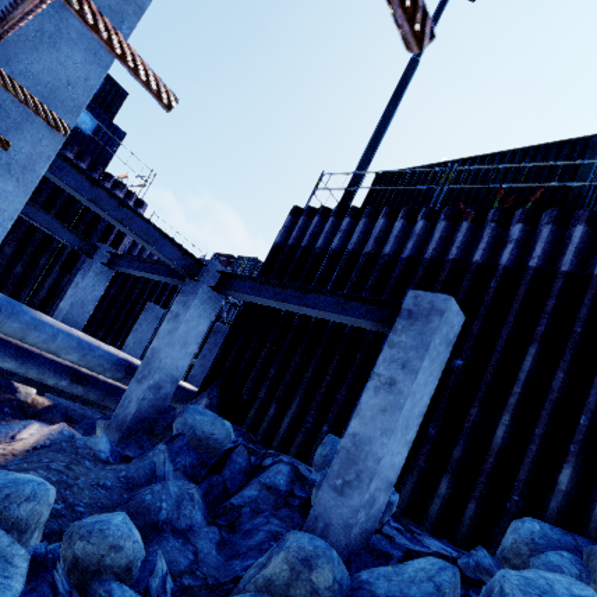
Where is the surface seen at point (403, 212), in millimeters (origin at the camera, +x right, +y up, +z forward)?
(2342, 1831, 10305)

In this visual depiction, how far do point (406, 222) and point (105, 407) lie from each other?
29.2 feet

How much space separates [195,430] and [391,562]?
4.09 meters

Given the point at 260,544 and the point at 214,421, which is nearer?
the point at 260,544

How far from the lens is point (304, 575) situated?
3.83 m

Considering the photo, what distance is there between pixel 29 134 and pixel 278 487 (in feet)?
18.4

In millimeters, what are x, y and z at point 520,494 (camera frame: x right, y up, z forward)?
(3253, -2885, 6224)

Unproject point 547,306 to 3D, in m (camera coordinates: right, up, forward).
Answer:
(4.12, -0.17, 7.46)

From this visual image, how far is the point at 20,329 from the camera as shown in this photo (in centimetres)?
847

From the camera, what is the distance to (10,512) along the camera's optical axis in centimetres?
306

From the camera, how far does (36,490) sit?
3.25m

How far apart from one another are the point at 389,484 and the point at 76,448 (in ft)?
15.6

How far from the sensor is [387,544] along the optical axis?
208 inches

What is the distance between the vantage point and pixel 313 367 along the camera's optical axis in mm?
9507

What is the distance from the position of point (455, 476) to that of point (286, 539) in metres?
3.86

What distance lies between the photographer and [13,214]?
7.06 ft

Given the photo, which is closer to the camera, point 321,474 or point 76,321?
point 321,474

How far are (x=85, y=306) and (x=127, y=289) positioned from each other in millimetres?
10368

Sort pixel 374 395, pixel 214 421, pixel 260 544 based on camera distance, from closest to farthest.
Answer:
pixel 260 544 < pixel 374 395 < pixel 214 421

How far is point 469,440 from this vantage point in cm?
704

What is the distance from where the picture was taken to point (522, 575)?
3.69 metres

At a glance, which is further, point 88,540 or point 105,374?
point 105,374

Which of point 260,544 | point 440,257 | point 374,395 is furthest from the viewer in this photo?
point 440,257
